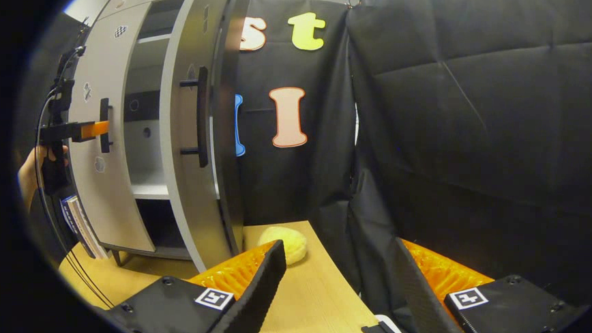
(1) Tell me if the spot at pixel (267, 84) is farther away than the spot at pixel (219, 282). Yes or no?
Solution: Yes.
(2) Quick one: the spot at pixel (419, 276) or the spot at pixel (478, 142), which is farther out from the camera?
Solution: The spot at pixel (478, 142).
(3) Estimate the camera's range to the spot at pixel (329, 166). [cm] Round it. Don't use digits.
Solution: Eighty centimetres.
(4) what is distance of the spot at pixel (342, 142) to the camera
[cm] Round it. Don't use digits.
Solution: Seventy-eight centimetres.
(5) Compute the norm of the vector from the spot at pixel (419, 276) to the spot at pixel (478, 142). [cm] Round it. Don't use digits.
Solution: Thirty-five centimetres.
